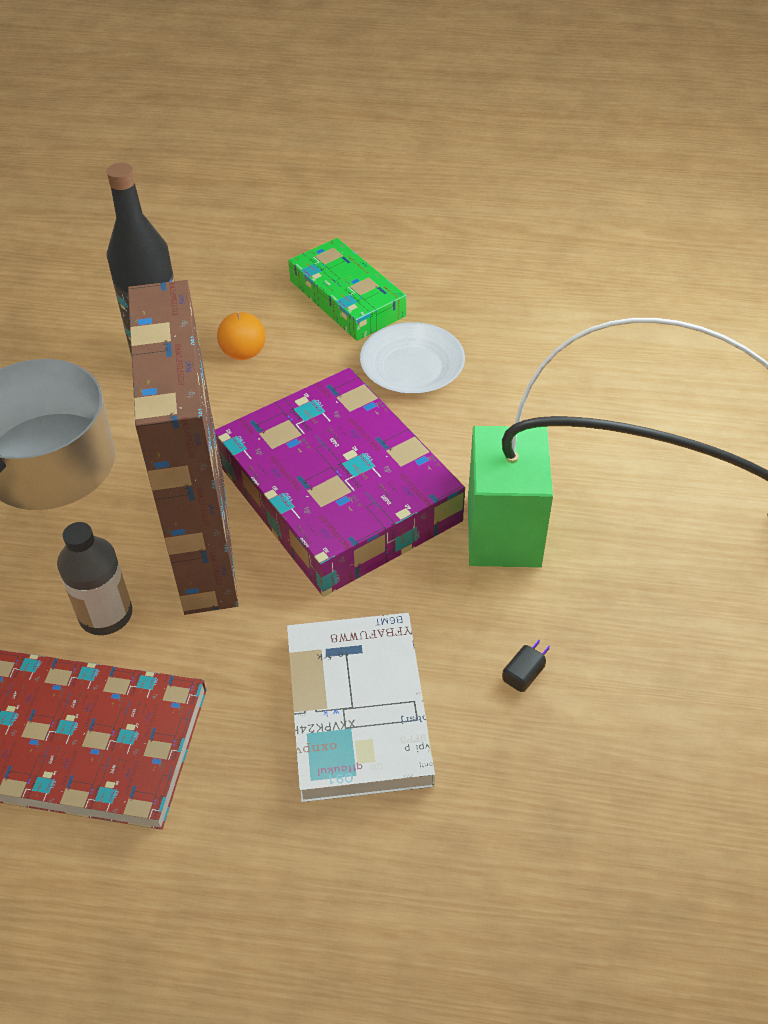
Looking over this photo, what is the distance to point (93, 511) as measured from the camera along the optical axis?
1356 millimetres

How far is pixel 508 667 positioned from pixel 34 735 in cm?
49.4

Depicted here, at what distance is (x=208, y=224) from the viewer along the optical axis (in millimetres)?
1729

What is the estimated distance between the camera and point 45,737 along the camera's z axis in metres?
1.134

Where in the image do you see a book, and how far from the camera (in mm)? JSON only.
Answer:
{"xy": [358, 708], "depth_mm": 1146}

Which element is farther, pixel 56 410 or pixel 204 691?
pixel 56 410

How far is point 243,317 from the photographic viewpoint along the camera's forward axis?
1.493 meters

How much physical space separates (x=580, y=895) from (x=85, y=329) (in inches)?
39.87

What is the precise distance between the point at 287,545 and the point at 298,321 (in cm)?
41.7

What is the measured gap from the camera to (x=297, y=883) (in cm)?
105.6

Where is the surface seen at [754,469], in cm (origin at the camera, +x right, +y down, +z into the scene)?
(40.7, -4.7, 122.4)

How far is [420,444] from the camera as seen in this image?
1.334 metres

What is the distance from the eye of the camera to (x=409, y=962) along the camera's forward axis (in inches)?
39.70

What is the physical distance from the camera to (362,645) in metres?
1.195

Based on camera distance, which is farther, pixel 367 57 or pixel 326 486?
pixel 367 57

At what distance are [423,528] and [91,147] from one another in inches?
39.68

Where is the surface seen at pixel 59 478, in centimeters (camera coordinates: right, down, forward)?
(-38.6, -4.0, 132.6)

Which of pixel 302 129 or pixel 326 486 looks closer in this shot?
pixel 326 486
